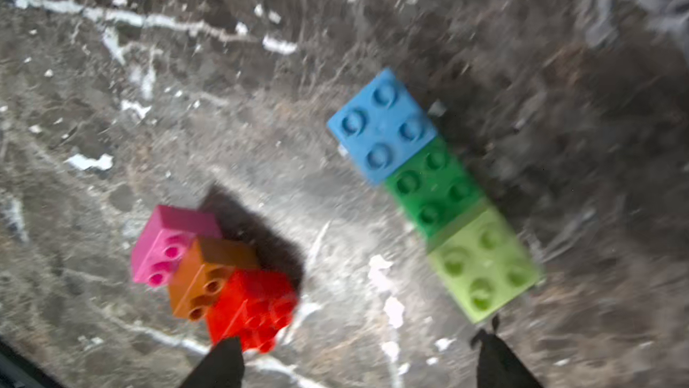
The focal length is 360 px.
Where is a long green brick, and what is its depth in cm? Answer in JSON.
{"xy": [431, 186], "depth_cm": 16.0}
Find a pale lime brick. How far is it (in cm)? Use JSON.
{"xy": [485, 263], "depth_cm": 13.9}
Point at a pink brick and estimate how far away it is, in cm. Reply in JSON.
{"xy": [173, 245], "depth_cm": 17.0}
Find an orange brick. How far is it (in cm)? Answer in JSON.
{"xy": [206, 281], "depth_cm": 16.6}
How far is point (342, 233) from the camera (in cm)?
19.1
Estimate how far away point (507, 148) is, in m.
0.172
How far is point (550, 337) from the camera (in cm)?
17.6
